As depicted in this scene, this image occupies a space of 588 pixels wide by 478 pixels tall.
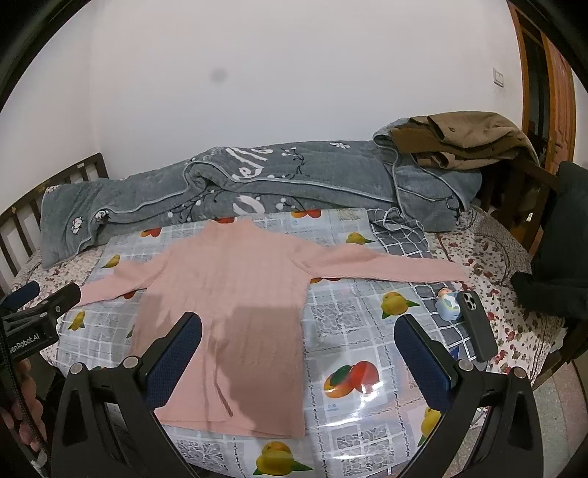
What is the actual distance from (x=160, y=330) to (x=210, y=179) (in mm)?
469

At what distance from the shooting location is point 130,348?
31.4 centimetres

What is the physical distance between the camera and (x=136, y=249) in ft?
1.857

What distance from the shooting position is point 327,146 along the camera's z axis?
80.4 cm

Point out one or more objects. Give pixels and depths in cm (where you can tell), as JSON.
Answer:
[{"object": "phone", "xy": [477, 324], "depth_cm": 30.1}, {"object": "dark chair", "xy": [558, 257]}, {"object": "small figurine", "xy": [448, 305], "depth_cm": 34.3}]

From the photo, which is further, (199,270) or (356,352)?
(199,270)

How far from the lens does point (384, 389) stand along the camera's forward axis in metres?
0.271

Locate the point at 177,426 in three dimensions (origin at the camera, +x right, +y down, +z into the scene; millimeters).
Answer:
(-182, 264, 226)

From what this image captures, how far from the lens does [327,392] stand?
277mm

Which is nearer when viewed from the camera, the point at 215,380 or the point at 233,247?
the point at 215,380

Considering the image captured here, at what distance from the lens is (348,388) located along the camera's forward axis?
0.915ft

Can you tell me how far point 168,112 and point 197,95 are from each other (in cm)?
17.1

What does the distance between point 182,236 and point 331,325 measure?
0.484 m

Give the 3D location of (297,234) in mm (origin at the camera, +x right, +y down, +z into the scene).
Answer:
(-3, -44, 598)

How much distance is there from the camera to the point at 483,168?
0.545 meters

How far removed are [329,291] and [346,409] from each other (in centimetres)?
22.2

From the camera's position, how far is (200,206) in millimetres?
643

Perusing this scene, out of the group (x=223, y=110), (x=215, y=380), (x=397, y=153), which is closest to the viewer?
(x=215, y=380)
